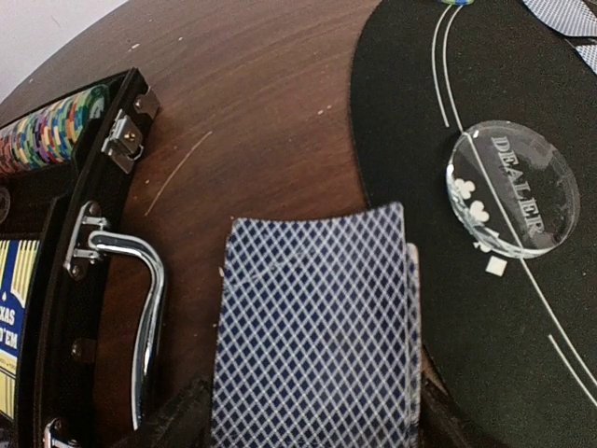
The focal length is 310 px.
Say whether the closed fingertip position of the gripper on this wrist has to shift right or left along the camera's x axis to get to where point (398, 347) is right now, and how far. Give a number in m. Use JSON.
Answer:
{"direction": "right", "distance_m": 0.022}

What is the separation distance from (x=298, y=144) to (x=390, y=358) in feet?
0.337

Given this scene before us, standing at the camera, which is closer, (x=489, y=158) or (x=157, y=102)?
(x=489, y=158)

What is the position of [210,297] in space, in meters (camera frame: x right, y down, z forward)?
(-0.039, 0.025, 0.119)

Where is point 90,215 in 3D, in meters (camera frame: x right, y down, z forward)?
(-0.095, -0.008, 0.114)

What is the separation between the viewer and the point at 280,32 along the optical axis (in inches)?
7.13

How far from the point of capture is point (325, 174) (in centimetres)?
13.2

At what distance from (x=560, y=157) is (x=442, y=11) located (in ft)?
0.443

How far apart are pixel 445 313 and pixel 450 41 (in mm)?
158

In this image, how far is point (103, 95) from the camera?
0.130 meters

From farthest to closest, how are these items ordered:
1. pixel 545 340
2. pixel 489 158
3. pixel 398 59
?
pixel 398 59 > pixel 489 158 > pixel 545 340

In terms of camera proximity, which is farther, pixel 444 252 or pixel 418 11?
pixel 418 11

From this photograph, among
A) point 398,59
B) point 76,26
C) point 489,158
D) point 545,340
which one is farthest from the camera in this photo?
point 76,26

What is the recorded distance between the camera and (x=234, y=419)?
0.072 m

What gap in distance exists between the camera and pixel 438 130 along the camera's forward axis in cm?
12.9

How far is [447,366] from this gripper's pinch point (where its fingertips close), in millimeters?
47

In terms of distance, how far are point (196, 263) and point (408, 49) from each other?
16.0 cm

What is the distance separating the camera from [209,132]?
15.4 centimetres

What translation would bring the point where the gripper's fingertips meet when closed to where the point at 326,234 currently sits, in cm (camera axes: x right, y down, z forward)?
(0.5, -5.2, 0.6)

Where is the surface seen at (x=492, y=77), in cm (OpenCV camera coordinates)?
(10.2, -8.5, 13.8)

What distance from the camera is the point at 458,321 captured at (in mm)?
99

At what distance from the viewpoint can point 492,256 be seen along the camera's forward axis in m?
0.105

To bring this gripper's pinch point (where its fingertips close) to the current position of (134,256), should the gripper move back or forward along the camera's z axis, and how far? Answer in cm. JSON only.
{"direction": "forward", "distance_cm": 2.1}

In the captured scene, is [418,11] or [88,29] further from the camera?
[88,29]

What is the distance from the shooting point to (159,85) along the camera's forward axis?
7.14 inches

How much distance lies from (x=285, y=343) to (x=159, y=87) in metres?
0.188

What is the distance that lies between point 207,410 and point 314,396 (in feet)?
0.098
